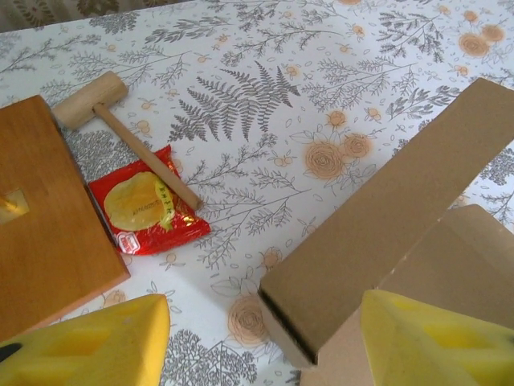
Laterally, the mallet seen at (120, 129) lies away from the gripper tips by 13.9 centimeters to the left.
Relative to my fingers, the wood block seen at (40, 217) is on my left.
In the gripper's forward direction, the gap from the tips to the wood block seen at (40, 217) measures 16.2 centimeters.
The red packet seen at (148, 209) is positioned to the gripper's left.
